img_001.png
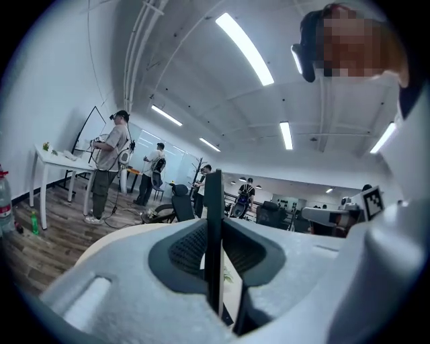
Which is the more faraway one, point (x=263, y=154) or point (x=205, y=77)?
point (x=263, y=154)
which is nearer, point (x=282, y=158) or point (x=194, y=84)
point (x=194, y=84)
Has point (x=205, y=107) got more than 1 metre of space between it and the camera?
yes
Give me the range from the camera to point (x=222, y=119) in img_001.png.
about 3.76 metres
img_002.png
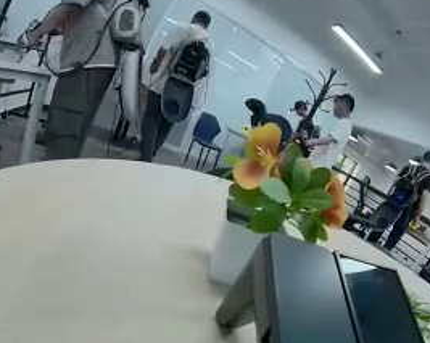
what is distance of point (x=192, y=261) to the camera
about 0.27 metres
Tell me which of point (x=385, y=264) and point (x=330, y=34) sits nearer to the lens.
point (x=385, y=264)
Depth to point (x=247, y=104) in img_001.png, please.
about 2.69 metres
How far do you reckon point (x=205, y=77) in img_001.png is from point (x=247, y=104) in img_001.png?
about 1.41 metres
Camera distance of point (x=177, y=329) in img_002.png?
about 0.17 metres
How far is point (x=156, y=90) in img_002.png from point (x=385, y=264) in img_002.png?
about 2.56 metres
